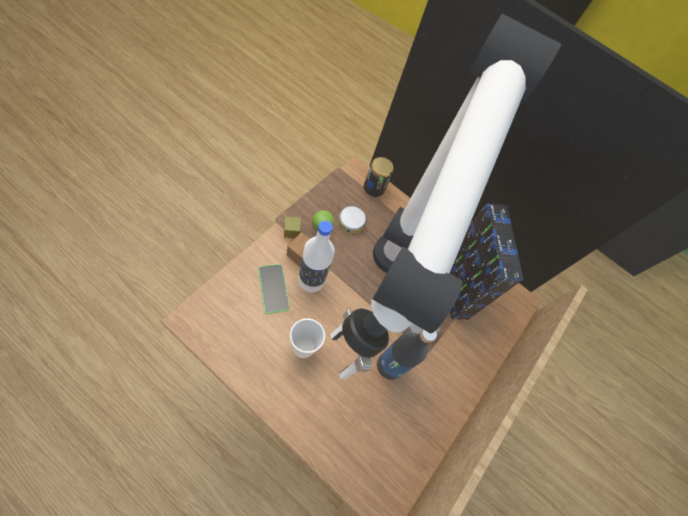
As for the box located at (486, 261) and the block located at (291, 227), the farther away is the block.
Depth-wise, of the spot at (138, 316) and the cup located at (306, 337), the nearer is the cup located at (306, 337).
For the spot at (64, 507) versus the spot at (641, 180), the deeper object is the spot at (64, 507).
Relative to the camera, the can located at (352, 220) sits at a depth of 1.28m.
